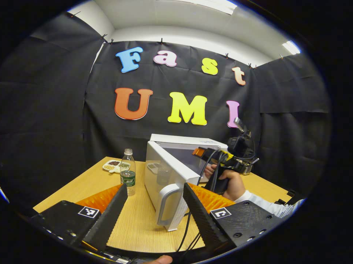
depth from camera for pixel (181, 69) Maybe 929 mm.
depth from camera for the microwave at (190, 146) Maybe 478 mm.
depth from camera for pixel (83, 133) Maybe 665 mm.
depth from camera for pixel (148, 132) Maybe 871 mm.
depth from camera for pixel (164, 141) Maybe 460 mm.
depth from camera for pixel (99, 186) Maybe 352 mm.
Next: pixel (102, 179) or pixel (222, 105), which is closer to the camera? The closer one is pixel (102, 179).
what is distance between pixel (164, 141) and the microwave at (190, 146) Just about 107 mm.
